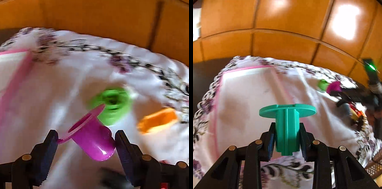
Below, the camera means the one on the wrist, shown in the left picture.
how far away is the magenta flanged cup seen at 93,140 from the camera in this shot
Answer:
10.3 cm
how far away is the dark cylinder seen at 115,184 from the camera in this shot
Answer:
10.6 cm
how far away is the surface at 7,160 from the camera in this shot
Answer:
14.5 cm
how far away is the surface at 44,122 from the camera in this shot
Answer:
19.0 cm
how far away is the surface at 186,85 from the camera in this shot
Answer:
24.1 cm
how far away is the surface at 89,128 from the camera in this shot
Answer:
10.5 cm
